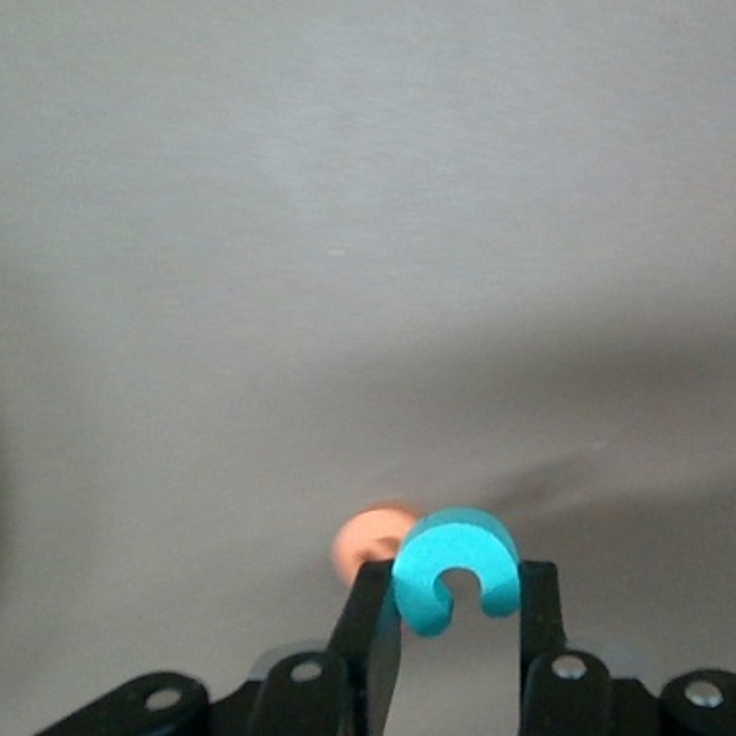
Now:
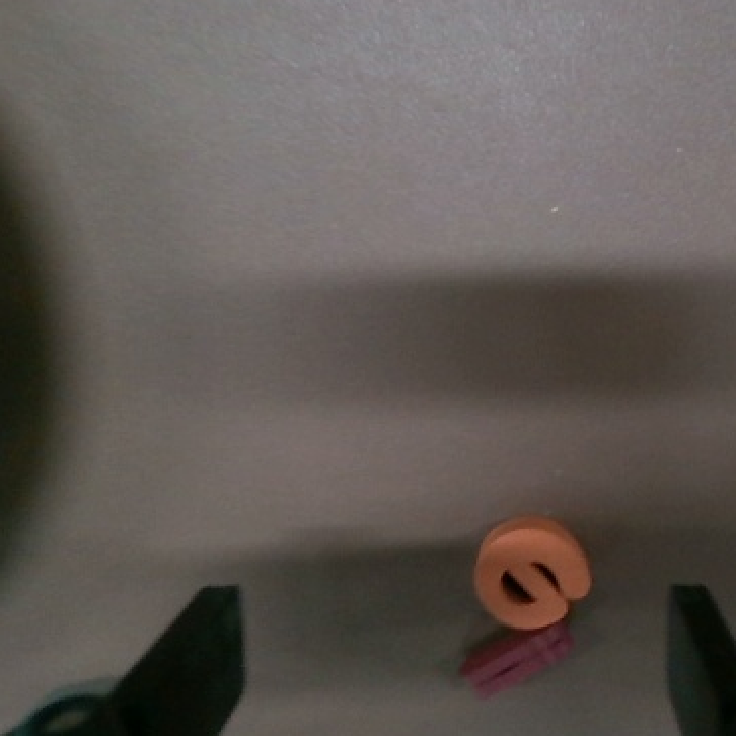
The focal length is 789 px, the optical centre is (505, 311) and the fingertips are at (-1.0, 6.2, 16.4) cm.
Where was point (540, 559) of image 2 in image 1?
[391, 537]
